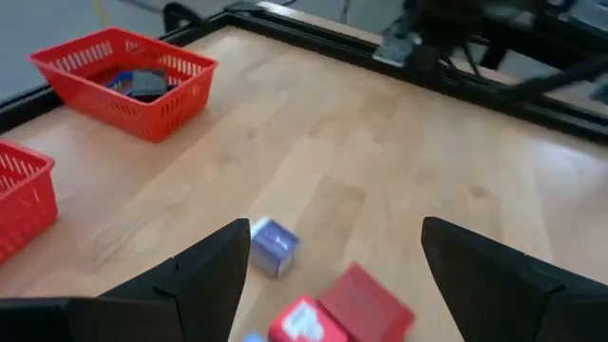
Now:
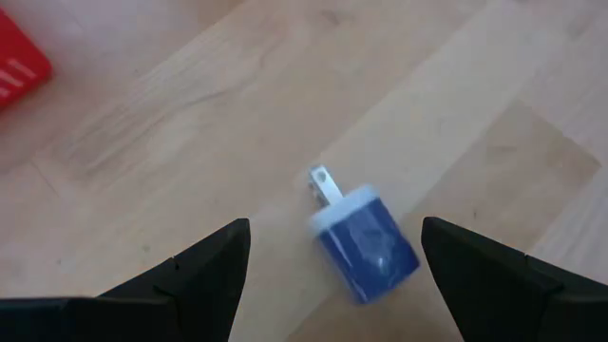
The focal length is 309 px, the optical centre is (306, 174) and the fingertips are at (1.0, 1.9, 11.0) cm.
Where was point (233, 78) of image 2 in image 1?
[179, 197]
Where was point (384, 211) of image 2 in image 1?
[276, 223]
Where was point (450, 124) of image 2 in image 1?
[297, 193]
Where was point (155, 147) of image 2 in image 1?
[140, 242]
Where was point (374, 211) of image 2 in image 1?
[272, 223]
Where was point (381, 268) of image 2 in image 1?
[283, 245]
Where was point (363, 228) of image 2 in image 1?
[270, 231]
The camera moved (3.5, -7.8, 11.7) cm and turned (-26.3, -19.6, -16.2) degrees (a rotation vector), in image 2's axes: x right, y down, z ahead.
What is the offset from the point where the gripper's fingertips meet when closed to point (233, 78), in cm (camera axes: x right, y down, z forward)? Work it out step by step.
In image 1: (179, 197)
Lens distortion: small
Without the rotation = (179, 197) rotated by (26.3, 19.6, 16.2) degrees = (305, 30)
Disparity in x = 305 - 233 = 72 px
Pixels from centre = 305 - 306 = -1 px
Depth = (focal length × move right - pixels from centre × move ahead) / disparity = (309 × 3.5 - (-1) × 11.7) / 72 = (1081.5 - (-11.7)) / 72 = 1093.2 / 72 = 15.2 cm
Right of the camera = (x - centre x) × depth / focal length = (233 - 306) × 15.2 / 309 = -3.6 cm
Down from the camera = (y - centre y) × depth / focal length = (78 - 174) × 15.2 / 309 = -4.7 cm
From the fingertips = (right, down, depth) - fingertips = (-3.6, -4.7, 15.2) - (1.0, 1.9, 11.0) = (-4.6, -6.6, 4.2) cm
Between the fingers? no
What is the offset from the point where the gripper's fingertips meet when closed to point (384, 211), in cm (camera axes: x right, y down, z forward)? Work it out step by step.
In image 1: (276, 223)
Lens distortion: small
Without the rotation = (276, 223) rotated by (26.3, 19.6, 16.2) degrees = (393, 83)
Disparity in y = 83 - 211 = -128 px
Pixels from centre = 83 - 174 = -91 px
Depth = (focal length × move down - pixels from centre × move ahead) / disparity = (309 × (-7.8) - (-91) × 11.7) / (-128) = (-2410.2 - (-1064.7)) / (-128) = -1345.5 / (-128) = 10.5 cm
Right of the camera = (x - centre x) × depth / focal length = (384 - 306) × 10.5 / 309 = 2.7 cm
Down from the camera = (y - centre y) × depth / focal length = (211 - 174) × 10.5 / 309 = 1.3 cm
From the fingertips = (right, down, depth) - fingertips = (2.7, 1.3, 10.5) - (1.0, 1.9, 11.0) = (1.7, -0.6, -0.5) cm
Between the fingers? yes
